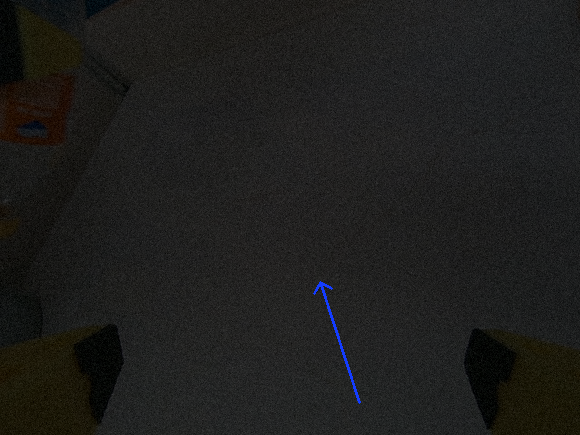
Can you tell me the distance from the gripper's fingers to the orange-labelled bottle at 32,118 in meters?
0.229
